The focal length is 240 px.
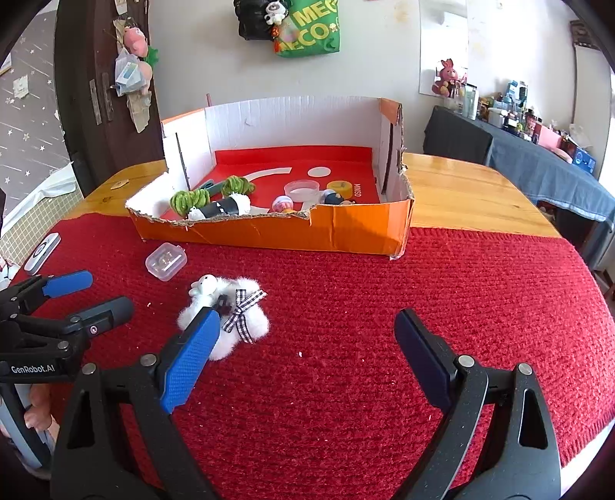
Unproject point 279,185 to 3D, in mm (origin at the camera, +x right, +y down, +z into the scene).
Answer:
(-34, -78, 301)

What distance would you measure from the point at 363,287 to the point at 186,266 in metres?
0.152

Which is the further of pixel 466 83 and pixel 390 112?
pixel 466 83

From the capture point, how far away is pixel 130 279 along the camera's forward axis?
183mm

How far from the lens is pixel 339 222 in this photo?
0.162 metres

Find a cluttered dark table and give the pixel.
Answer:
[538,154]

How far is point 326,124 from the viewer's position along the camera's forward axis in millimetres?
315

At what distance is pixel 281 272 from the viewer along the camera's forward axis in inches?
7.30

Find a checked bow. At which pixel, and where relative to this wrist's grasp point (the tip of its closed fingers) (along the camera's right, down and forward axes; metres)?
(239, 313), offset (-0.042, 0.006, 0.011)

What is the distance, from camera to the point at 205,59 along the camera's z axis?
104.0 centimetres

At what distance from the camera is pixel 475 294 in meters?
0.152

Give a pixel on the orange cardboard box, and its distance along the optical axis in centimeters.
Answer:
(292, 235), 17.8 centimeters

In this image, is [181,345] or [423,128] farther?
[423,128]

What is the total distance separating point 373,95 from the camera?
3.584ft

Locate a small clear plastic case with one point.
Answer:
(166,261)

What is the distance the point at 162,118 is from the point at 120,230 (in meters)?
1.658

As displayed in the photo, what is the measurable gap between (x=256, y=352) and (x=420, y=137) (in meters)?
1.457

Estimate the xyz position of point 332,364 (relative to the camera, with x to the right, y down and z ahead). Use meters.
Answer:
(0.016, 0.069, 0.126)

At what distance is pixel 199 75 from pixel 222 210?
152.2 cm

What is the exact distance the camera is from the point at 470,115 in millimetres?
802

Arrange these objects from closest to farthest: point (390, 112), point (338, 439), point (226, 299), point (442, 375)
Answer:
point (442, 375), point (338, 439), point (226, 299), point (390, 112)
